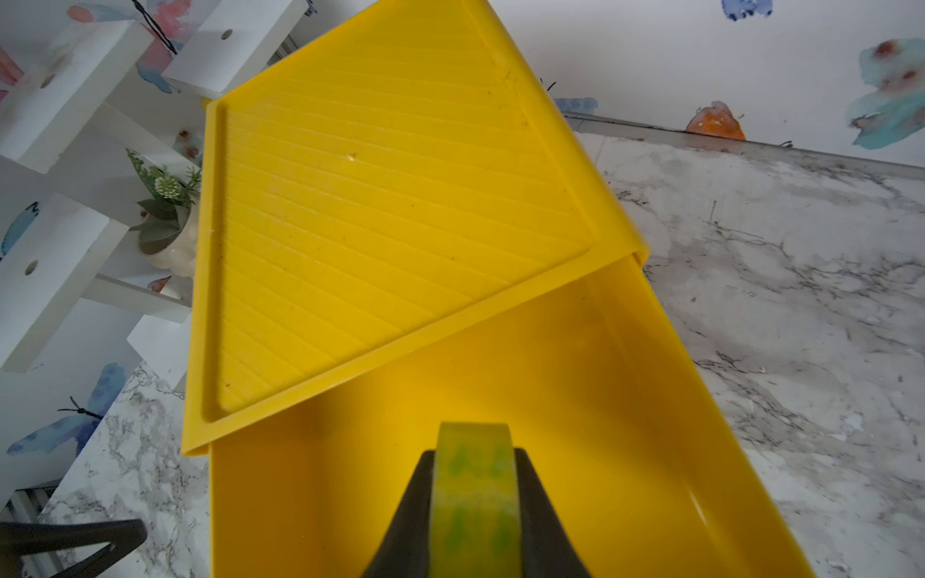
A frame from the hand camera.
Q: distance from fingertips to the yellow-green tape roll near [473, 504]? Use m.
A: approx. 0.029 m
